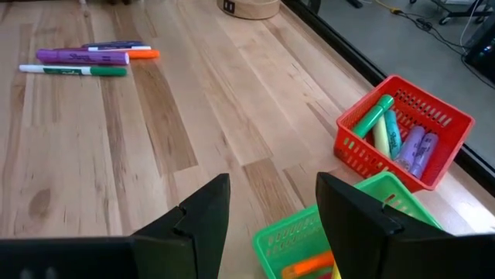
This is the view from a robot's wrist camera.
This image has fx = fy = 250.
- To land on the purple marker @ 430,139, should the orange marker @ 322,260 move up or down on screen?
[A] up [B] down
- A
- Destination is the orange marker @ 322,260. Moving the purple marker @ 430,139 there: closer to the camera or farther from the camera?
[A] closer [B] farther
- A
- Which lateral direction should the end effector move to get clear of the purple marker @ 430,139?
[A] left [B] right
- A
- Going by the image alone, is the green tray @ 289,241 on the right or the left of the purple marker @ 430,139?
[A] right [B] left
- B
